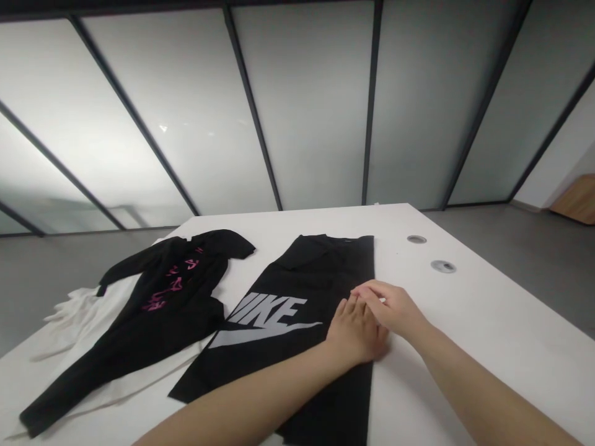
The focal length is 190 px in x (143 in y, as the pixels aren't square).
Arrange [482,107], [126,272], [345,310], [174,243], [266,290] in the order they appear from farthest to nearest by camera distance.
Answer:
[482,107] > [174,243] > [126,272] > [266,290] > [345,310]

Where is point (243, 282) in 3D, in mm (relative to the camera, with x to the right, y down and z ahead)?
(-157, 239, 602)

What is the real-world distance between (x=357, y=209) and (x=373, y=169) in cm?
130.1

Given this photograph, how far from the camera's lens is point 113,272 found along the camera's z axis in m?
0.675

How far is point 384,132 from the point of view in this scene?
5.772 ft

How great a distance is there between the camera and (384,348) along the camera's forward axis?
348 mm

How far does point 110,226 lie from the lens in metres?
3.014

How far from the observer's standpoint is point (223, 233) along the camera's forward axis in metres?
0.897

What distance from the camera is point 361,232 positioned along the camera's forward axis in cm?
77.8

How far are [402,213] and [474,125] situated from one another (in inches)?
72.10

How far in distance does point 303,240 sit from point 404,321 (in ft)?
1.646

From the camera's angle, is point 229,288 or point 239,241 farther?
point 239,241

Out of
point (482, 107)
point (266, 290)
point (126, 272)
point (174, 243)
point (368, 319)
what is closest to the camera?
point (368, 319)

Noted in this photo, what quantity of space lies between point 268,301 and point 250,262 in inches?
8.29

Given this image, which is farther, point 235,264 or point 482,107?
point 482,107

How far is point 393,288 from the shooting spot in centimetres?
33.3

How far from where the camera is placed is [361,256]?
0.619 meters

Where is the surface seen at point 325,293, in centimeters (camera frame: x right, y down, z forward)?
(7.7, 25.2, 50.9)

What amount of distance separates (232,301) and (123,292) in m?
0.303

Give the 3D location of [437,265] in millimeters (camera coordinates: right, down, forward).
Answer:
(433, 175, 547)

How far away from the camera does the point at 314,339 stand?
1.384ft

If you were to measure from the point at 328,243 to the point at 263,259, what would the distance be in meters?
0.240

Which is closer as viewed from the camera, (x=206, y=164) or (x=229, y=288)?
(x=229, y=288)
